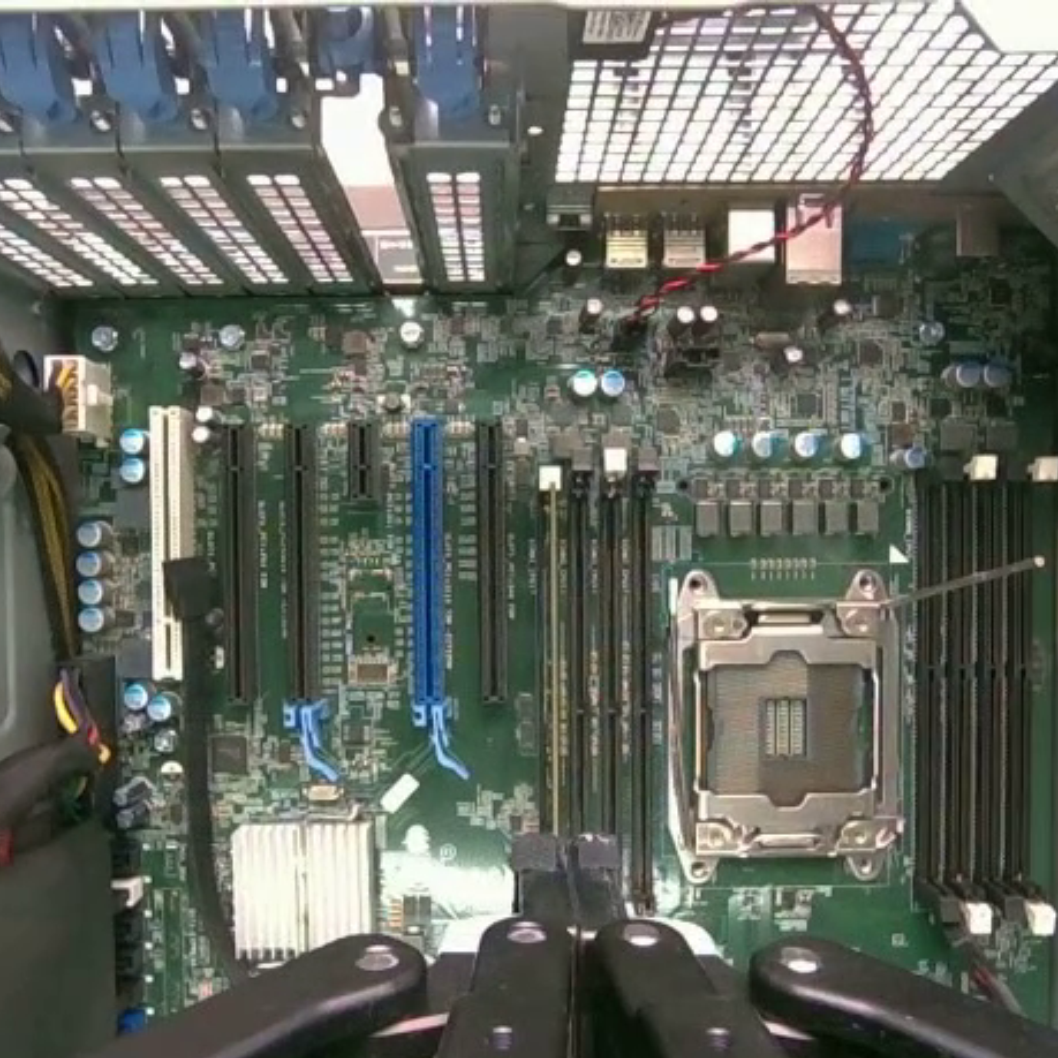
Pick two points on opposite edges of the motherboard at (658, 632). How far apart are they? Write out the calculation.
True size: about 32.0 cm
Endpoints: (88, 643), (1051, 625)
Apparent size = sqrt((1051 - 88)^2 + (643 - 625)^2) = 963 px
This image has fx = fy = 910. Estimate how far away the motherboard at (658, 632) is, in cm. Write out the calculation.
Distance from the camera = focal length * true size / apparent size = 910 * 32.0 / 963 = 30.2 cm
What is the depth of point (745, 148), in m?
0.239
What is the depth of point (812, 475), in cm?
29.8
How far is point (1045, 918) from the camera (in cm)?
28.3
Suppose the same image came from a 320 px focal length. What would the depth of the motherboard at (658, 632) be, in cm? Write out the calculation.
Distance from the camera = focal length * true size / apparent size = 320 * 32.0 / 963 = 10.6 cm
